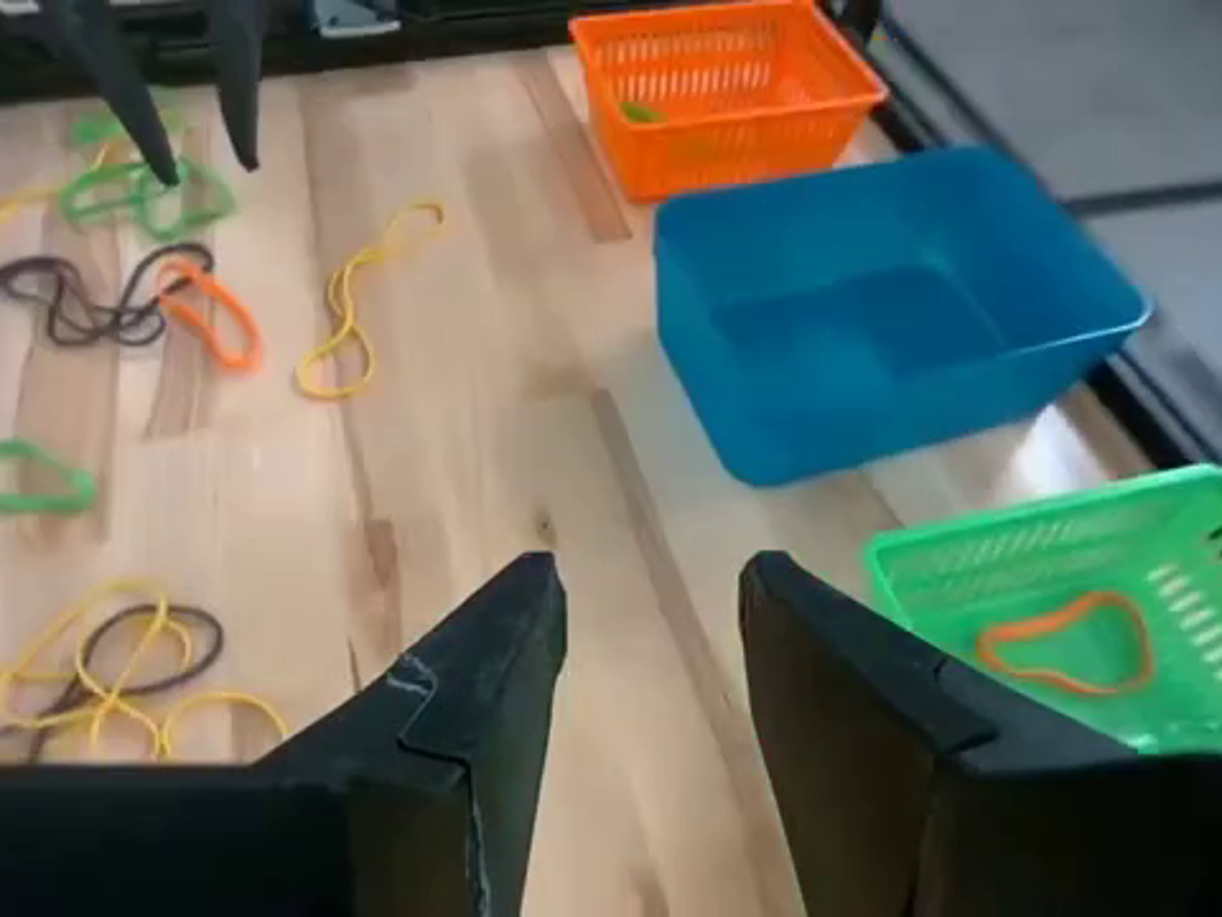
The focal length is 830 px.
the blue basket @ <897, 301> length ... 19 centimeters
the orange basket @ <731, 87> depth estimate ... 53 centimeters
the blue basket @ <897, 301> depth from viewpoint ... 43 centimeters
